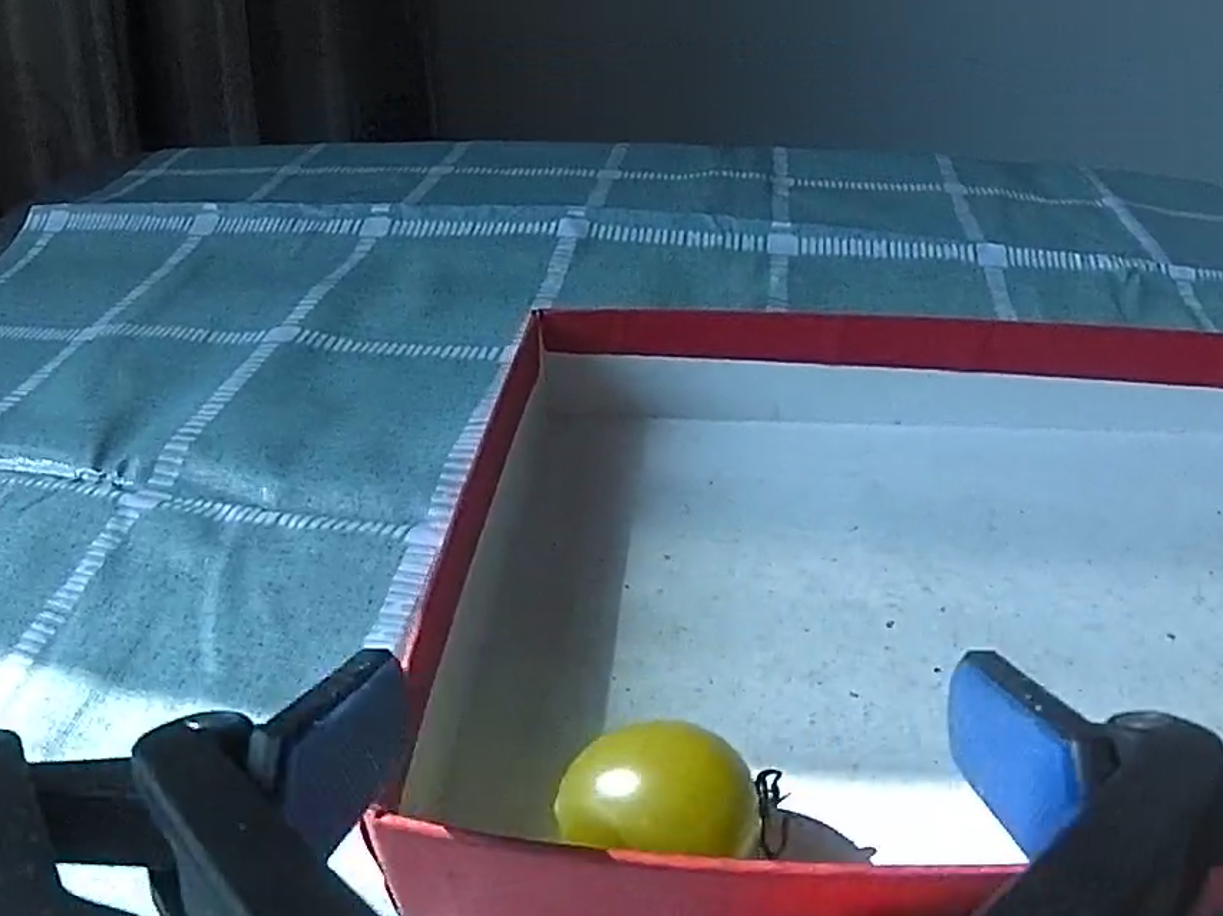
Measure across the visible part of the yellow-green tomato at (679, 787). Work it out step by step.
Real size ≈ 3.2 cm
Edge pixels: (563, 778), (753, 793)
Size in the image = √((753 − 563)² + (793 − 778)²) = 191 px
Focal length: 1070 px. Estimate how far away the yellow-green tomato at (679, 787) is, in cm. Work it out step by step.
Depth = focal length × real size / size in the image = 1070 × 3.2 / 191 = 17.9 cm
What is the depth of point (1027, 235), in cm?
47.3
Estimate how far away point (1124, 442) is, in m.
0.310
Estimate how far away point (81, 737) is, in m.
0.202
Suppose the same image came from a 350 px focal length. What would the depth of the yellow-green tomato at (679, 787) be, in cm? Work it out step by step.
Depth = focal length × real size / size in the image = 350 × 3.2 / 191 = 5.9 cm
